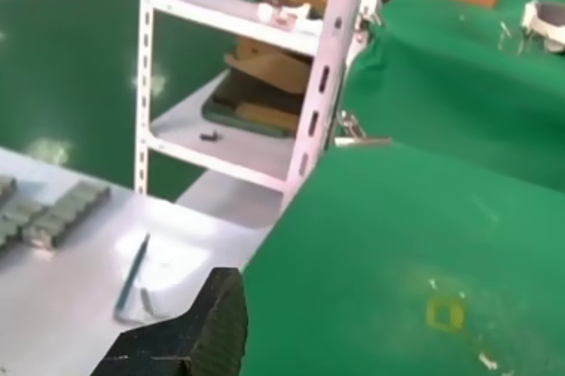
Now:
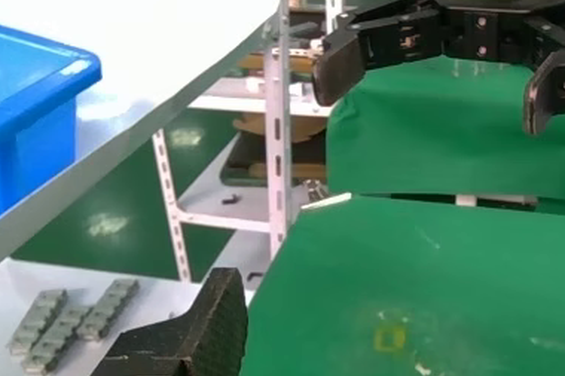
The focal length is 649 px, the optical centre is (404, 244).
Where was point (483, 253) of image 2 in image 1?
[548, 237]
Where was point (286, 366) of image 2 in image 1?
[315, 323]
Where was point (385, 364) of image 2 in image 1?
[442, 346]
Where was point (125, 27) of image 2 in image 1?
out of view
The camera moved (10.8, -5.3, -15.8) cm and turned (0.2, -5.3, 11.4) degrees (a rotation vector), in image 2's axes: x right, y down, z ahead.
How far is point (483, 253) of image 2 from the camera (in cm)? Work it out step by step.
In image 1: (548, 237)
Lens distortion: small
Corrected for the turn = (548, 237) rotated by (-0.2, 5.3, -11.4) degrees = (608, 204)
Shift in x = 608 − 483 = 125 px
Pixels from centre = 608 − 404 = 204 px
Depth = (focal length × move right − pixels from centre × move ahead) / shift = (649 × 10.8 − 204 × (-15.8)) / 125 = (7009.2 − (-3223.2)) / 125 = 10232.4 / 125 = 81.9 cm
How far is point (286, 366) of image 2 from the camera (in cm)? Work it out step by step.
In image 1: (315, 323)
Lens distortion: small
Corrected for the turn = (315, 323) rotated by (-0.2, 5.3, -11.4) degrees = (393, 335)
Shift in x = 393 − 286 = 107 px
Pixels from centre = 393 − 404 = -11 px
Depth = (focal length × move right − pixels from centre × move ahead) / shift = (649 × 10.8 − (-11) × (-15.8)) / 107 = (7009.2 − 173.8) / 107 = 6835.4 / 107 = 63.9 cm
